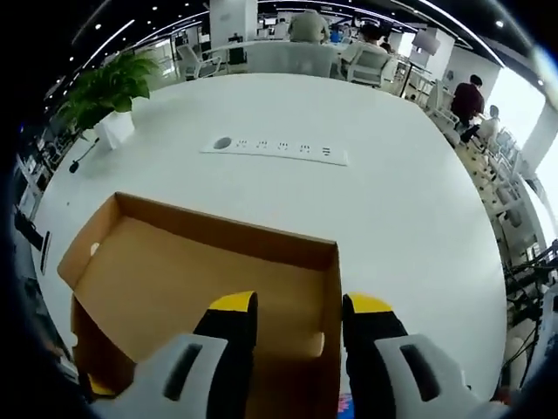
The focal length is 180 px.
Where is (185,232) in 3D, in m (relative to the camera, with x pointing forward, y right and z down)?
(0.182, -0.121, 0.021)

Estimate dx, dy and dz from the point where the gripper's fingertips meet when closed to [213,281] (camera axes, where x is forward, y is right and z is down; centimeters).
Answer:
(3.5, -9.0, 1.2)

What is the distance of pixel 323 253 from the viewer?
0.162m

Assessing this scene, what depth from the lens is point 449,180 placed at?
34.0cm

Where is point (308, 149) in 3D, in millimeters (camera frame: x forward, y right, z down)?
(343, 30, -125)

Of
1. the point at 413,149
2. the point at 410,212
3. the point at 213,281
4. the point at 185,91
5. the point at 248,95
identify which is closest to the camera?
the point at 213,281

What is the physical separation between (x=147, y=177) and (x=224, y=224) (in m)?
0.292

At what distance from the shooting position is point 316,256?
165 mm

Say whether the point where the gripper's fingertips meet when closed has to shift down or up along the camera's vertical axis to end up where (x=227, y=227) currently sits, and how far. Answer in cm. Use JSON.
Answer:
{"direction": "up", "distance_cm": 4.3}

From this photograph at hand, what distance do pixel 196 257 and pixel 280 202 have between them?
0.475 ft

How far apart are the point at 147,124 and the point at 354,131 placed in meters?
0.655

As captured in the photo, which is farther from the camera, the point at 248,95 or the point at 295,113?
the point at 248,95

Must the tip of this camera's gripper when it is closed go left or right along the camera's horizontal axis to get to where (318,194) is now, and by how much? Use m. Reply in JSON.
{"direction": "right", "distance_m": 0.029}

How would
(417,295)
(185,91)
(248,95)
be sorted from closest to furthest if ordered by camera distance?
(417,295), (248,95), (185,91)

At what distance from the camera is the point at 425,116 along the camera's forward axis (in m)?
0.559

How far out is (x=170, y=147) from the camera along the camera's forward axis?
345 mm

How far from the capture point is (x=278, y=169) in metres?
0.310

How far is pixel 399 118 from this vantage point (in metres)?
0.487

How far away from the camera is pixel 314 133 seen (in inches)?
14.86

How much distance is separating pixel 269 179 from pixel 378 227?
0.188 metres

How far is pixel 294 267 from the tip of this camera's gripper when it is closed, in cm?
5.3

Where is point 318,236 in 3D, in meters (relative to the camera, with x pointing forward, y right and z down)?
(0.246, 0.035, 0.030)

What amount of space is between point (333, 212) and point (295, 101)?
0.389 m

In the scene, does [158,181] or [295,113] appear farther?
[295,113]

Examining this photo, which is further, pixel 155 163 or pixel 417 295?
pixel 155 163

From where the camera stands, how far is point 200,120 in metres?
0.408

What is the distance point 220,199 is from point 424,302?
1.140 feet
